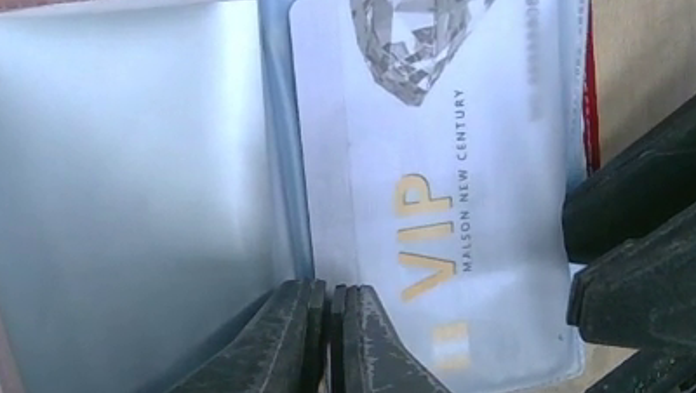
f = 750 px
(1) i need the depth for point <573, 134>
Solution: Close to 15.6 cm.
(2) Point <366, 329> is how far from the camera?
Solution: 11.3 cm, roughly.
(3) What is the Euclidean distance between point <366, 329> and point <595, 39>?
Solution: That's roughly 11.0 cm.
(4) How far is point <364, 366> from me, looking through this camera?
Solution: Looks like 9.9 cm.
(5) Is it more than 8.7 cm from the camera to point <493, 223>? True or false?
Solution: true
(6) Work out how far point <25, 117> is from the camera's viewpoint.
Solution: Depth: 11.2 cm.
